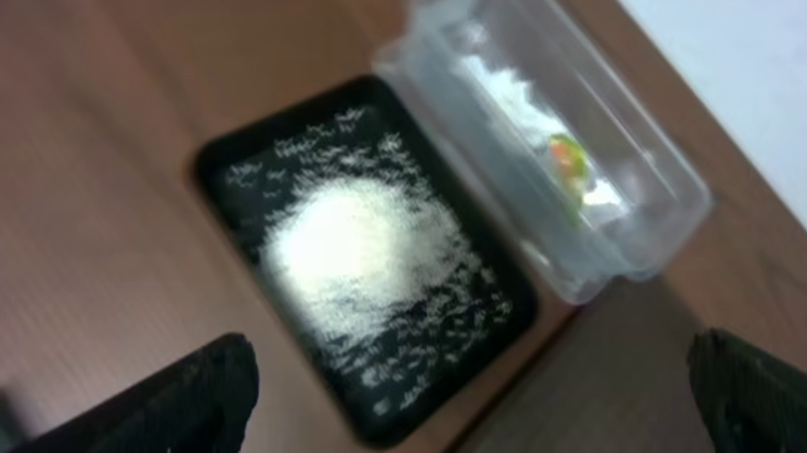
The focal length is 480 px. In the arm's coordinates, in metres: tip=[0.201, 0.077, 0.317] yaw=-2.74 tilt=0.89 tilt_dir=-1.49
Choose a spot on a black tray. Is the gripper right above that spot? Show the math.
Black tray: pixel (388, 401)
Where the gripper would land: (315, 369)
Error right in the image ≈ 0.059 m
Error up in the image ≈ -0.024 m
Image right, in the arm's axes = (cos(yaw), sin(yaw)) = (cos(-2.74), sin(-2.74)) = (-0.920, -0.391)
Image up, in the arm's axes = (-sin(yaw), cos(yaw)) = (0.391, -0.920)
Move = error right × image right + error up × image up = 0.059 × (-0.920, -0.391) + (-0.024) × (0.391, -0.920) = (-0.064, -0.001) m
Goal = tip + move = (0.201, 0.077) + (-0.064, -0.001) = (0.137, 0.076) m
Length of the move = √((-0.064)² + (-0.001)²) = 0.064 m
Lined up (within 0.02 m)? 0.064 ≥ 0.02, so no
